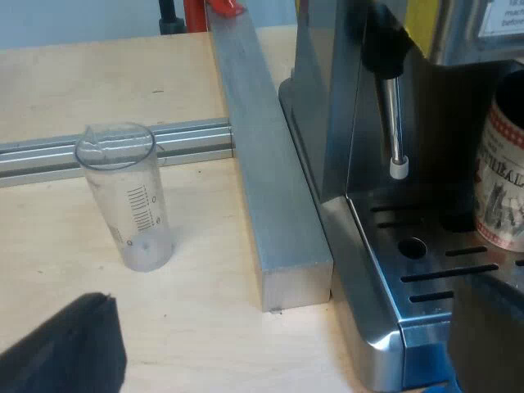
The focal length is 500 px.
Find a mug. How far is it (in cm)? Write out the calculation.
Position in the image: (503, 192)
Edge pixels: (499, 83), (499, 247)
Span in pixels = 247 - 83 = 164 px
Physical span ≈ 10.7 cm
Distance = focal length × physical span / span in pixels = 500 × 10.7 / 164 = 32.6 cm
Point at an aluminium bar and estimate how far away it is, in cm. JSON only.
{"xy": [262, 164], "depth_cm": 40.2}
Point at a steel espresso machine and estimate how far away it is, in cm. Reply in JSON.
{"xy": [327, 98], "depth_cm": 32.8}
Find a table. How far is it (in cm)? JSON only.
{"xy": [196, 327], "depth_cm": 35.4}
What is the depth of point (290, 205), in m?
0.368
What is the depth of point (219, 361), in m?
0.334
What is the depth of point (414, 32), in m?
0.194
